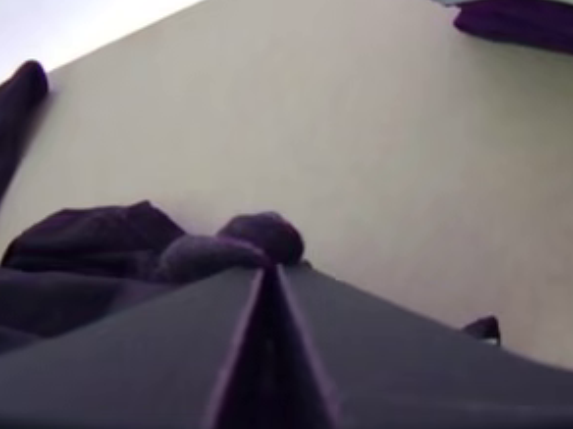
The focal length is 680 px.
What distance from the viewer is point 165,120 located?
45.6 centimetres

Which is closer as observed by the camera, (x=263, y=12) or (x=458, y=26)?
(x=458, y=26)

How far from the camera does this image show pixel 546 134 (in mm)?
300

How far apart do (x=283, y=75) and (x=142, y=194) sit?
0.118 metres

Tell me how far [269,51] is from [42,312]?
0.222 meters

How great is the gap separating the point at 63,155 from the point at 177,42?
125mm

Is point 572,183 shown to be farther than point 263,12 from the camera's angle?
No

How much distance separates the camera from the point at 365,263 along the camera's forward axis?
1.036ft

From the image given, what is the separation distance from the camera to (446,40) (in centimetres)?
36.3

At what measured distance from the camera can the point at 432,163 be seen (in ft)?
1.069

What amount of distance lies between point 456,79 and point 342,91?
0.228 feet

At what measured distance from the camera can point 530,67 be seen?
323mm

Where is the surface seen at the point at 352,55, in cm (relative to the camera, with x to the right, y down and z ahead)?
(4.0, -9.5, 39.5)

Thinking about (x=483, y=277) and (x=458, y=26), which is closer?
(x=483, y=277)

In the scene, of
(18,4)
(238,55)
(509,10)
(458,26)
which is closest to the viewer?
(509,10)

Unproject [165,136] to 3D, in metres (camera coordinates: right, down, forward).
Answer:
(-0.081, -0.052, 0.448)

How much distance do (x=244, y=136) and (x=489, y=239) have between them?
0.175m

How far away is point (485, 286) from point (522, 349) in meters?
0.034

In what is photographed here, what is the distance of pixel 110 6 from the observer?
1.956ft

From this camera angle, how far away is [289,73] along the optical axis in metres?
0.417

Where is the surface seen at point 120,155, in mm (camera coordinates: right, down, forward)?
(-115, -39, 459)

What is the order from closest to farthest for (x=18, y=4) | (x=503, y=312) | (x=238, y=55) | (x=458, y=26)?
(x=503, y=312)
(x=458, y=26)
(x=238, y=55)
(x=18, y=4)

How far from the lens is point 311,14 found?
0.437m
